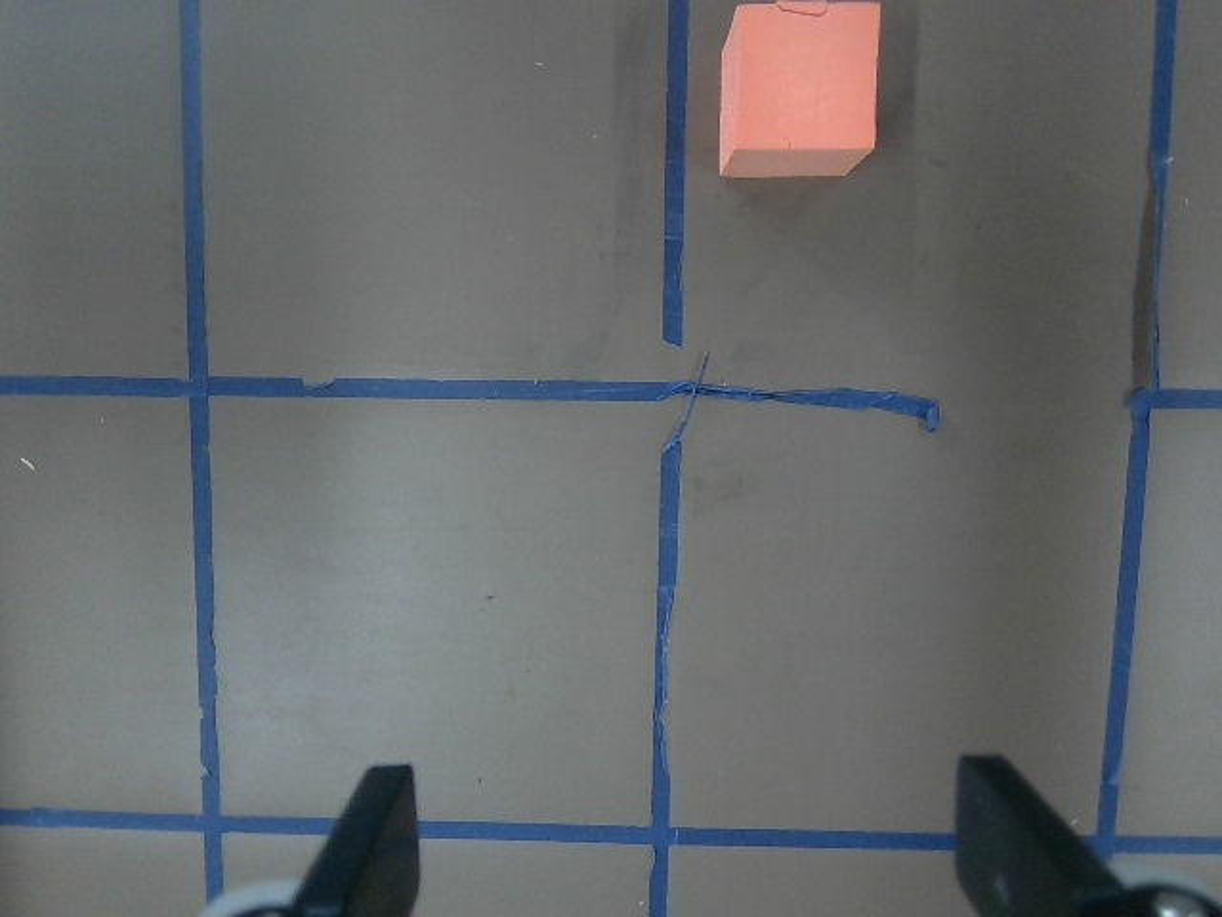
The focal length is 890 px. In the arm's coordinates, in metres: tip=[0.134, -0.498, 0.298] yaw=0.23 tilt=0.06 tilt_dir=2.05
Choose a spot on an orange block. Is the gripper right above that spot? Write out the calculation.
Orange block: at (799, 62)
Going straight down, the gripper lands at: (653, 548)
Gap right in the picture: about 0.064 m
Gap up in the picture: about 0.215 m
Picture right, in the arm's axes = (cos(yaw), sin(yaw)) = (cos(0.23), sin(0.23)) = (0.974, 0.228)
Picture up, in the arm's axes = (-sin(yaw), cos(yaw)) = (-0.228, 0.974)
Move = gap right * picture right + gap up * picture up = 0.064 * (0.974, 0.228) + 0.215 * (-0.228, 0.974) = (0.013, 0.224) m
New position = tip + move = (0.134, -0.498) + (0.013, 0.224) = (0.147, -0.274) m
Distance to move = sqrt(0.013^2 + 0.224^2) = 0.224 m
Lined up (within 0.02 m)? 0.224 >= 0.02, so no
